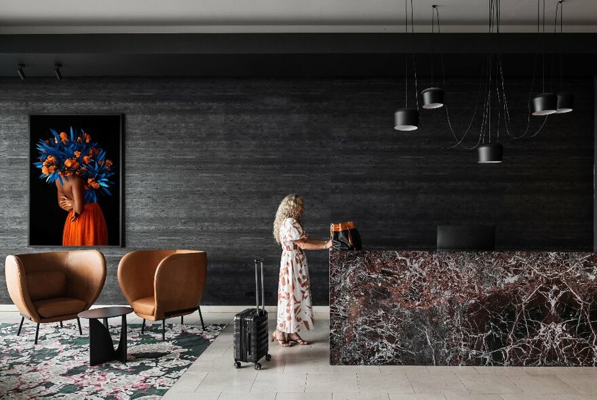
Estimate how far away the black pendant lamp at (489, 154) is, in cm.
494.1
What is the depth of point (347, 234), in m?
4.578
